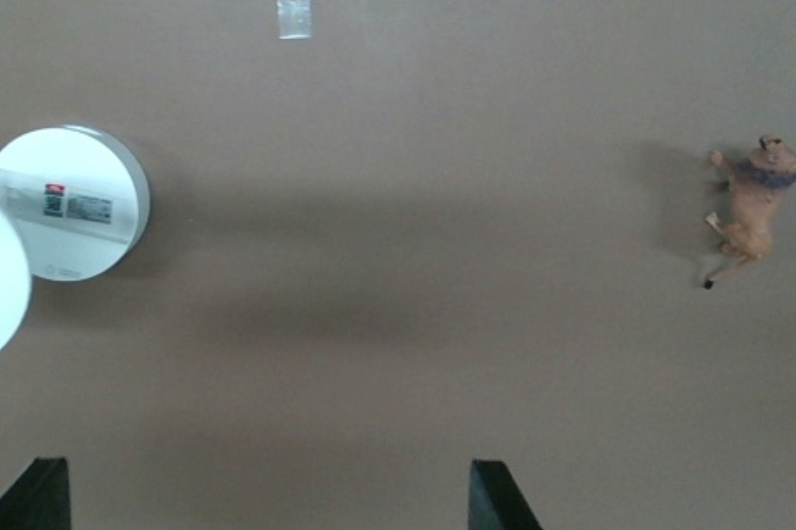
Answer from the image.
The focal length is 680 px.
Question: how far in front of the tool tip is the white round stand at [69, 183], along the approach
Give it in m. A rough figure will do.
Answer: ~0.35 meters

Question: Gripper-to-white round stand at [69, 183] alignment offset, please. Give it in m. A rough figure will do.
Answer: 0.17 meters left, then 0.06 meters up

